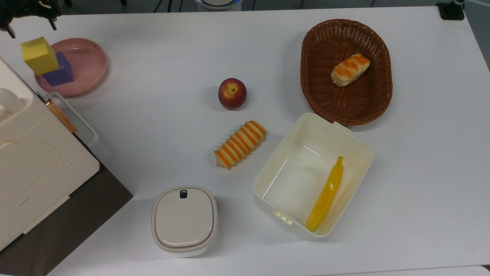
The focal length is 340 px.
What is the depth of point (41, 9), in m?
0.777
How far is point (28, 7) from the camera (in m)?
0.746
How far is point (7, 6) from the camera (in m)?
0.701
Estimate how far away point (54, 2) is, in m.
0.773
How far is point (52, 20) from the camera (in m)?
0.806
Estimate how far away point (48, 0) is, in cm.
75.1
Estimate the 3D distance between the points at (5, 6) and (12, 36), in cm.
12.3
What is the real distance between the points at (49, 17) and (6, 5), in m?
0.102
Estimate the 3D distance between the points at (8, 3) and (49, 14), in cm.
9.9
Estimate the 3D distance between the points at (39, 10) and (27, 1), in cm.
6.3
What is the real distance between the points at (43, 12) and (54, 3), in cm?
3.5
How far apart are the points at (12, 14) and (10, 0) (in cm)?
5.9
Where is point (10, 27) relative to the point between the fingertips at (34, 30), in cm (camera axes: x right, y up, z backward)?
-3.7, -0.3, 3.1
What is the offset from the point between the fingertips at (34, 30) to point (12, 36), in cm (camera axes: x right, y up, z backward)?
-3.8, -2.1, 2.2
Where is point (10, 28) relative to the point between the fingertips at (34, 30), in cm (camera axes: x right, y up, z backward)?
-3.5, -0.6, 3.5
